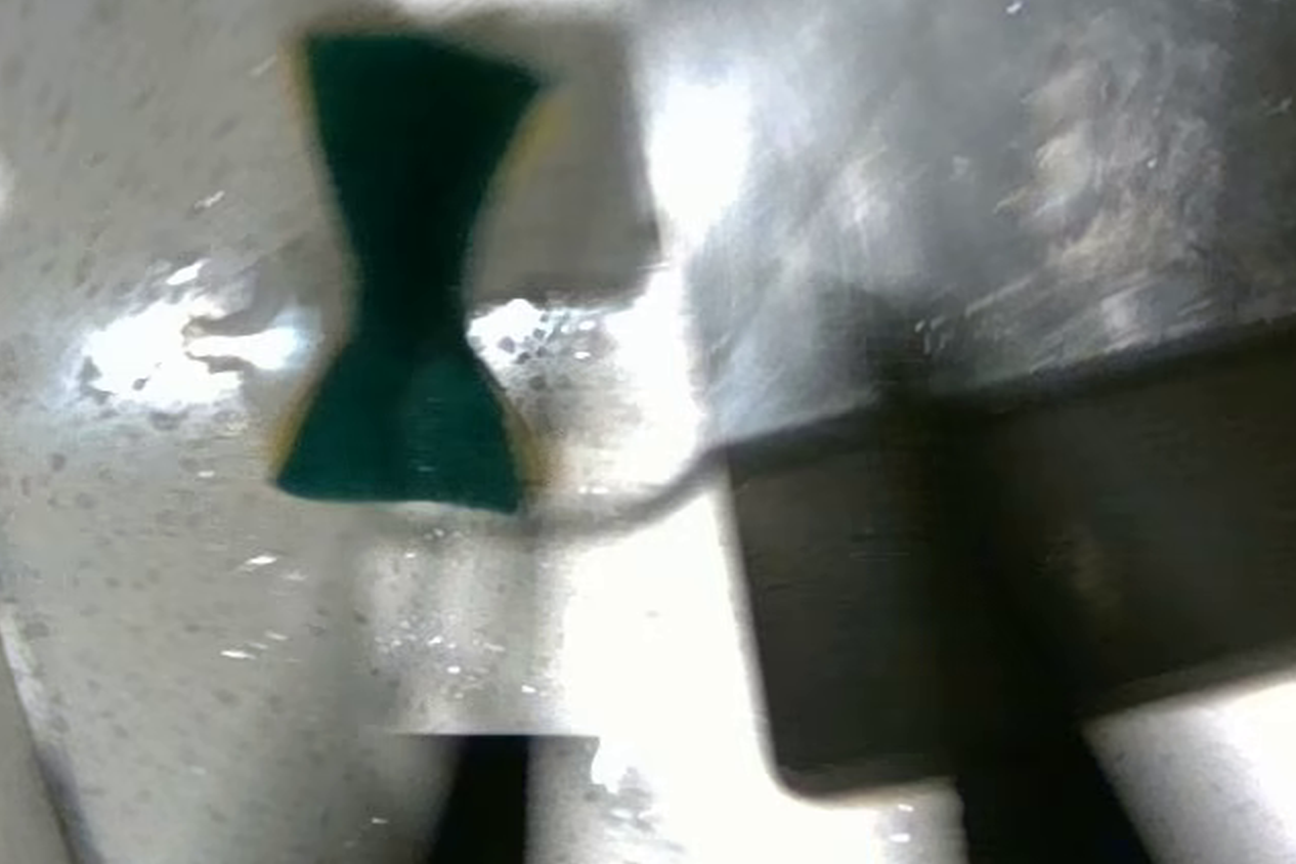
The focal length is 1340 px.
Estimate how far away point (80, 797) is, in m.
0.291
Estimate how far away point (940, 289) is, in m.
0.523
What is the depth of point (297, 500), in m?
0.286
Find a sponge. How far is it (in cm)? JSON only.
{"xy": [416, 101], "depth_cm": 26.8}
